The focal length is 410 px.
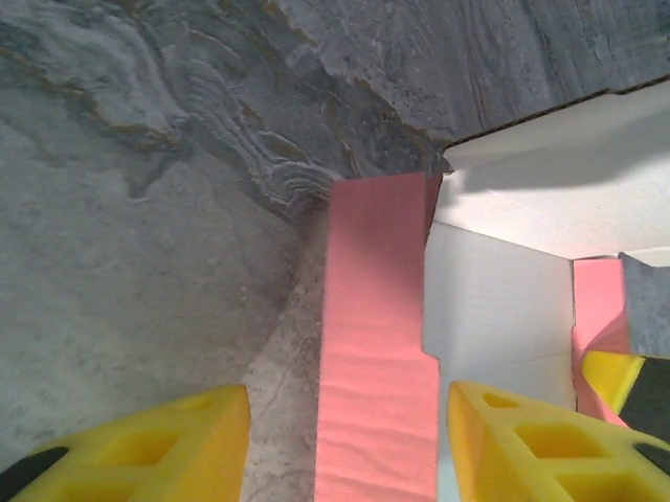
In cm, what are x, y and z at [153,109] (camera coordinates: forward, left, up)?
(8.9, 4.1, 3.1)

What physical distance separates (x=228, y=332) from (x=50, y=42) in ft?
0.227

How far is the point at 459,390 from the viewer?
0.275 feet

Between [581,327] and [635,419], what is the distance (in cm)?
6.0

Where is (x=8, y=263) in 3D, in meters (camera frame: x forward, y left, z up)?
(0.071, 0.058, -0.002)

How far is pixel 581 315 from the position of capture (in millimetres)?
259

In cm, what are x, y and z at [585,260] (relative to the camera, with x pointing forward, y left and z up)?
(25.7, -15.5, -0.6)

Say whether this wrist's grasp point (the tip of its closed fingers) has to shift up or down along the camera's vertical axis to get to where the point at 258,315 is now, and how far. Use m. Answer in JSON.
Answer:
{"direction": "up", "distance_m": 0.019}

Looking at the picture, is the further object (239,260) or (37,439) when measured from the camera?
(239,260)

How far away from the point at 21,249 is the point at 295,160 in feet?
0.220

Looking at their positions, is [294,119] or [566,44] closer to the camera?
[294,119]

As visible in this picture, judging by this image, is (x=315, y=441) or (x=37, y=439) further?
(x=315, y=441)

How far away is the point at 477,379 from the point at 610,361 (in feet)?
0.366

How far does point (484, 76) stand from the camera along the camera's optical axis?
19.9cm

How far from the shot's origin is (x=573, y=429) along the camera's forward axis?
68mm

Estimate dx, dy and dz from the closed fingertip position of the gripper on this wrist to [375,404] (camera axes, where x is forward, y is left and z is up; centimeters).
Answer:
(0.4, -0.7, -0.1)

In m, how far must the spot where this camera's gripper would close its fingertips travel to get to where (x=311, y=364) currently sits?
0.026

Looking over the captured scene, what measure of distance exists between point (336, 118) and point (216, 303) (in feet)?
0.224

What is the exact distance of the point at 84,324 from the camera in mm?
78

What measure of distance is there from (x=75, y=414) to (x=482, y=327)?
0.504 ft

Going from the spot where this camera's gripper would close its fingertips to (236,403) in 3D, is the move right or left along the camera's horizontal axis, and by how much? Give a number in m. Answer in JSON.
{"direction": "left", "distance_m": 0.022}

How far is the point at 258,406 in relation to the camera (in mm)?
104

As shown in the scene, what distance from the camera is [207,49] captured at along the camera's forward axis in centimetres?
9.9

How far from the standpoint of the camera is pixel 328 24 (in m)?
0.128

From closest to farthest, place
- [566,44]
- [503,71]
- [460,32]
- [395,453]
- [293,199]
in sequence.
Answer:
[395,453], [293,199], [460,32], [503,71], [566,44]

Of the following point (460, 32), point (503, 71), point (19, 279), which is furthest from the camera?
point (503, 71)

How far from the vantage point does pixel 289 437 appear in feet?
0.361
